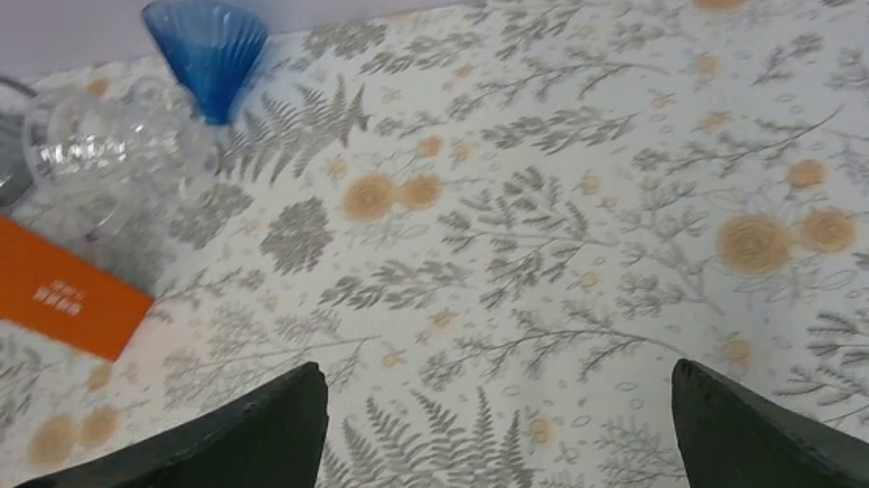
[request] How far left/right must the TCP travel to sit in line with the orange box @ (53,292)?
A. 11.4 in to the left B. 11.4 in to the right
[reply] A
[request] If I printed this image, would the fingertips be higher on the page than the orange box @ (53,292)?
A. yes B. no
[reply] B
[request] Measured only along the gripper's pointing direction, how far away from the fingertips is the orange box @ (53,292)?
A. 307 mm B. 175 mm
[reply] B
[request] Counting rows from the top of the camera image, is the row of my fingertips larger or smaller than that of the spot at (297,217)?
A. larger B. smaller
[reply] A
